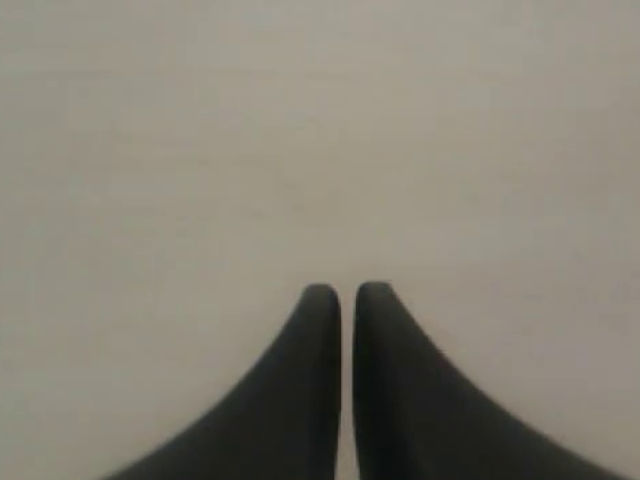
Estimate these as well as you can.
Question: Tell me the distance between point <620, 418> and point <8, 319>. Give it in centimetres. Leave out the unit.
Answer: 27.6

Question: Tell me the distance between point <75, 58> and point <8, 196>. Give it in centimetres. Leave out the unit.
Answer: 8.2

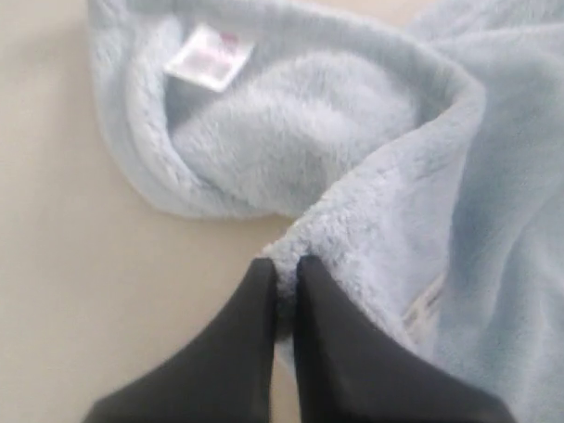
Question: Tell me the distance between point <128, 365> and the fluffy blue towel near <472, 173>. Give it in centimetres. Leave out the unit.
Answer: 18.2

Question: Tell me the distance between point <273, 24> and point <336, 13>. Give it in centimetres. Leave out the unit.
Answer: 3.2

